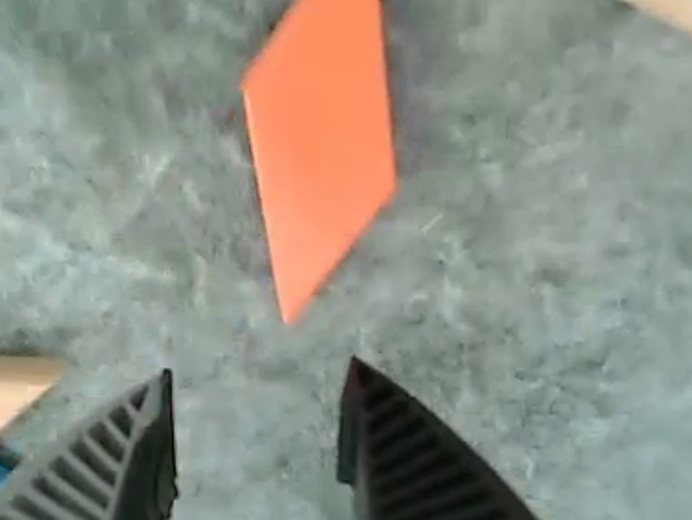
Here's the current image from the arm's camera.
depth to the orange parallelogram at (323, 130) (meters)	0.155
depth to pixel (224, 246) (meters)	0.166
pixel (328, 129) camera depth (meters)	0.155
lens-to-pixel (573, 37) distance (meters)	0.157
range to pixel (248, 21) (meters)	0.148
pixel (299, 141) depth estimate (meters)	0.155
dist the orange parallelogram at (323, 130) to pixel (224, 246) (meters)	0.031
pixel (220, 215) depth estimate (meters)	0.163
